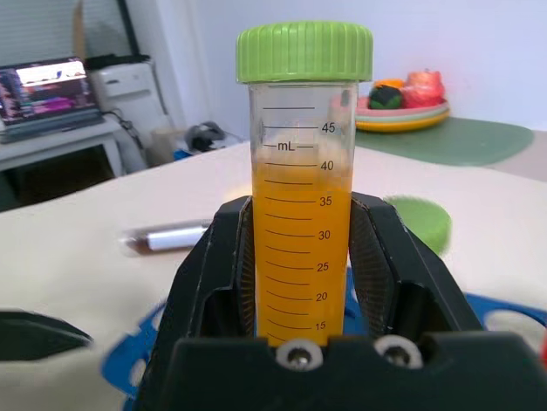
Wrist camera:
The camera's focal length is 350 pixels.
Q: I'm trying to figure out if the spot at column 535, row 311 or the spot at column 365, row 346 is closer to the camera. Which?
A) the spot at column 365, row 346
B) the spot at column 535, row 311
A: A)
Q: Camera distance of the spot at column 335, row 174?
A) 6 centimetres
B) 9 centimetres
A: B)
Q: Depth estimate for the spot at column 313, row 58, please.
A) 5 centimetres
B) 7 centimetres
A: B)
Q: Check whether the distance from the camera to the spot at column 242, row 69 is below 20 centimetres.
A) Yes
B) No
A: A)
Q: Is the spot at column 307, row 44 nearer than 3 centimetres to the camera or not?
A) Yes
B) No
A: B)
